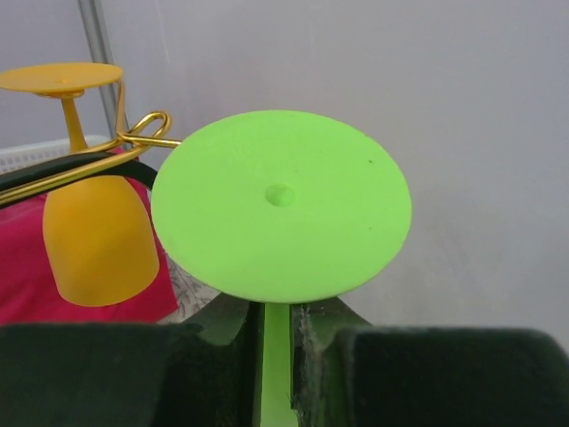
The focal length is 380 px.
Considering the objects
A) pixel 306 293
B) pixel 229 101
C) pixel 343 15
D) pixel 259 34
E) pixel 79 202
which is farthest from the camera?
pixel 229 101

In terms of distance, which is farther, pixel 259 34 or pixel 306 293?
pixel 259 34

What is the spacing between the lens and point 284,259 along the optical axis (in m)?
0.10

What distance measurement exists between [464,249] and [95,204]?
0.914ft

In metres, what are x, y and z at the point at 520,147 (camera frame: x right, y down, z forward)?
(0.150, -0.042, 0.241)

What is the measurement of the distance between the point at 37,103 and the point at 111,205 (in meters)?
0.52

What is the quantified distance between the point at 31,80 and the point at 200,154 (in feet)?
0.58

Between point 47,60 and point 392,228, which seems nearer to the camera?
point 392,228

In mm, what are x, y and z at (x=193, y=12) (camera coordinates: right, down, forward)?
(-108, -238, 441)

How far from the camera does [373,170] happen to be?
119 millimetres

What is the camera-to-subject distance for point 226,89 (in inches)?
17.73

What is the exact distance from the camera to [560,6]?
201 mm

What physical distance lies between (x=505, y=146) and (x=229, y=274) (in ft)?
0.75

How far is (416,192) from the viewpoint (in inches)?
12.25

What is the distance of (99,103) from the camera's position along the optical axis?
28.23 inches

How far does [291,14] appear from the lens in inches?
13.18

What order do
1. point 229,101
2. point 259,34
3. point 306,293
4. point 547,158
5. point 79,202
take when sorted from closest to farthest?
point 306,293
point 547,158
point 79,202
point 259,34
point 229,101

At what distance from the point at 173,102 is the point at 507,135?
0.46 m

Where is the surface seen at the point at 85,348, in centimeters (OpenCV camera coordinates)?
(-1.8, 1.2, 3.3)

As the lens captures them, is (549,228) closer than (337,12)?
Yes

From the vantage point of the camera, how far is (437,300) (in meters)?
0.34

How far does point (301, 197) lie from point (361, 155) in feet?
0.09

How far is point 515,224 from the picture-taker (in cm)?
26.1
